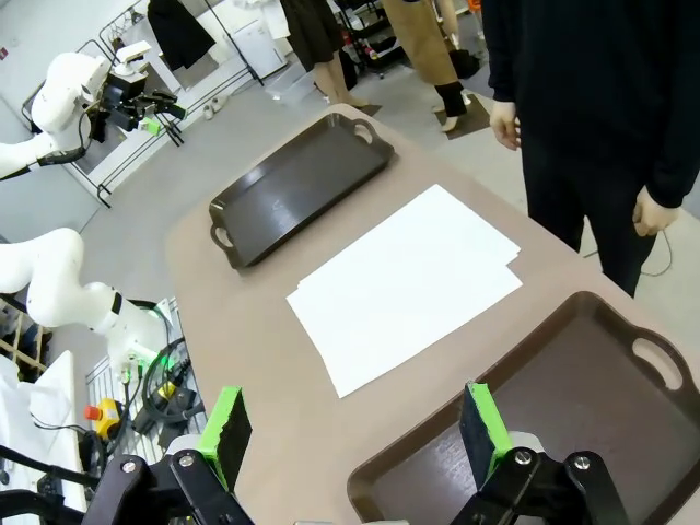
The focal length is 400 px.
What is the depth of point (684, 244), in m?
1.200
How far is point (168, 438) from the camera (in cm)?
77.0
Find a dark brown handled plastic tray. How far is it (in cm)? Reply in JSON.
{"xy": [572, 387], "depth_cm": 40.2}
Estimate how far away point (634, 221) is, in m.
0.597
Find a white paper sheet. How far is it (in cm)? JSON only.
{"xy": [417, 278], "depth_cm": 58.6}
